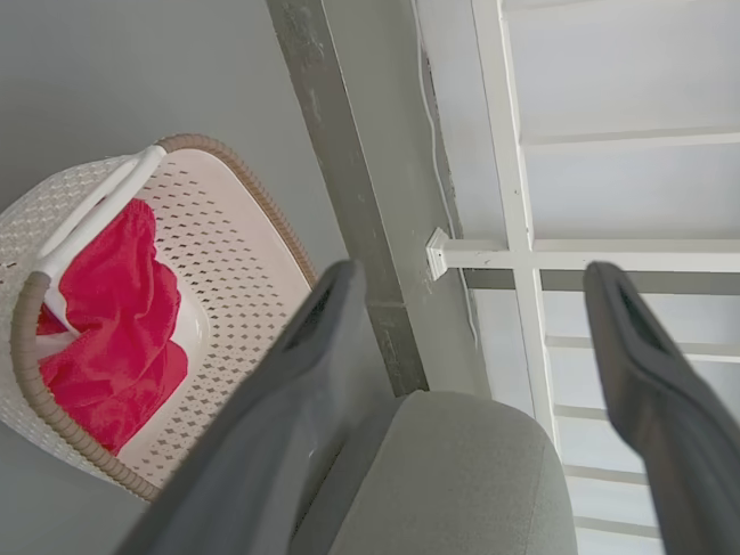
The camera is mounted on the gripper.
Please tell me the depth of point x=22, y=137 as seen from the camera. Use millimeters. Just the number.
459
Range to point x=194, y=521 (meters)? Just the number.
0.065
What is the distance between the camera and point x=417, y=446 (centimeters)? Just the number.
74.8
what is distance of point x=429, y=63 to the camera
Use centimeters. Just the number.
103.6
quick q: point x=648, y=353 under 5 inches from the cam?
yes
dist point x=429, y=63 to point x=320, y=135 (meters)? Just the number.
0.373
